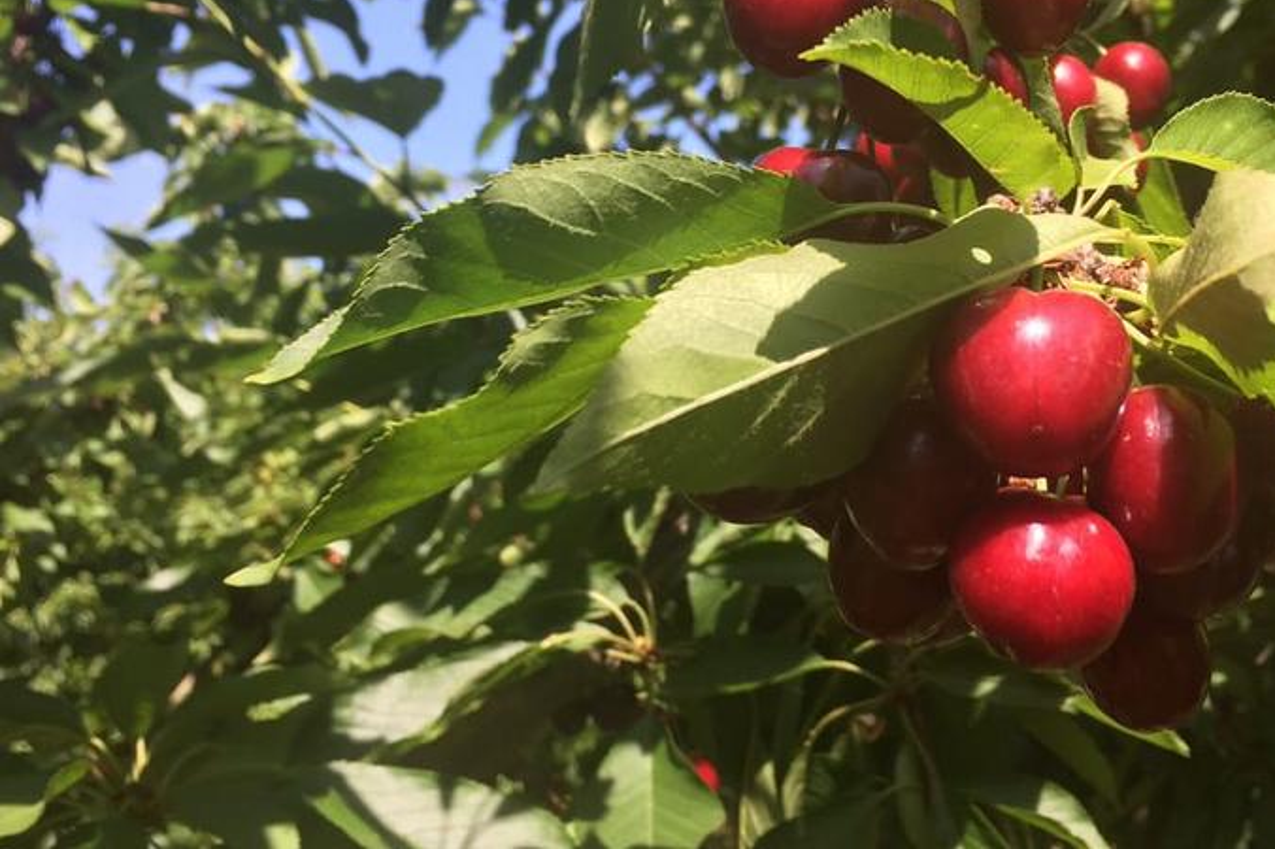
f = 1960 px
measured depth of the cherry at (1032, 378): 246mm.
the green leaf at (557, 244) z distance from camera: 265mm.
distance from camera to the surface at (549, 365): 258mm.
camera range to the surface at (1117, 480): 264mm.
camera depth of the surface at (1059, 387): 248mm.
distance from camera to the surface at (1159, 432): 257mm.
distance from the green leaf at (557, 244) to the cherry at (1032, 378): 67mm.
